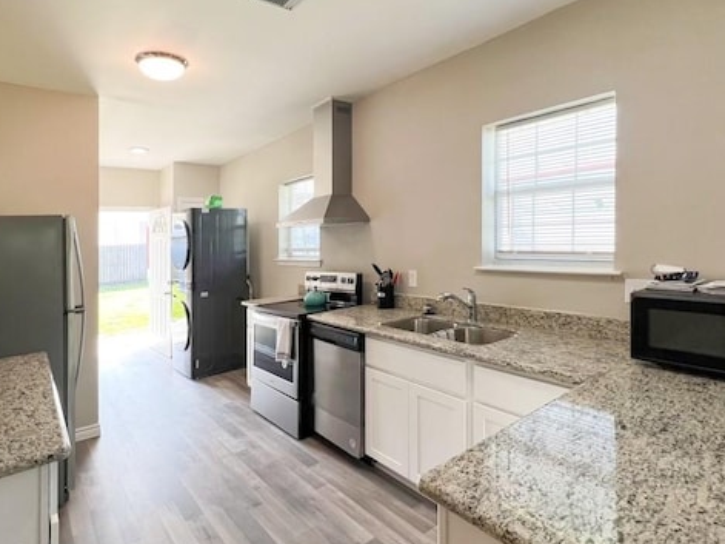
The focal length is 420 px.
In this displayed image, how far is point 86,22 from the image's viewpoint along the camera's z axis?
7.10ft

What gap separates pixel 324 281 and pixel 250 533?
6.76 ft

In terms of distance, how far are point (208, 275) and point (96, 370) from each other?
1.61 metres

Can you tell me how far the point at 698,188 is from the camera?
1.84 m

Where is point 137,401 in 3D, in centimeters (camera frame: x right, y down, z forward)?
(-210, 120, 384)

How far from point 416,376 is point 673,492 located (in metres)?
1.49

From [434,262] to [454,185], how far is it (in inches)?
21.2

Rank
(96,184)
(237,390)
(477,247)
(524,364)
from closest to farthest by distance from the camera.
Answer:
(524,364)
(477,247)
(96,184)
(237,390)

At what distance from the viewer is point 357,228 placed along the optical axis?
358 centimetres

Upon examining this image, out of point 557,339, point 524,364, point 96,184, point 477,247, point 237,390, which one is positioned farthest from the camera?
point 237,390

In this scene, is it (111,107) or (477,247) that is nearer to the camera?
(477,247)

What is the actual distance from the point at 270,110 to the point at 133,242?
770cm

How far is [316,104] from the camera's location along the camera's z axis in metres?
3.58

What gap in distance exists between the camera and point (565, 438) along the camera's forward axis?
3.50 ft

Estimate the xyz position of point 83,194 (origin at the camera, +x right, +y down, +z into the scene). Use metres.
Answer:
(-2.16, -0.60, 3.15)

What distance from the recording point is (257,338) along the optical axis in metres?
3.51

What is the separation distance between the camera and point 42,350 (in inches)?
89.8

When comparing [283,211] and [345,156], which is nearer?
[345,156]

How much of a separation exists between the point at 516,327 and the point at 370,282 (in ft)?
4.38

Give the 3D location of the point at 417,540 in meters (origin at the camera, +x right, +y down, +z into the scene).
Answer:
(0.26, 1.29, 2.05)

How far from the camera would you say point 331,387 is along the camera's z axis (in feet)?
9.34

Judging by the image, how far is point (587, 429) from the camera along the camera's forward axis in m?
1.12
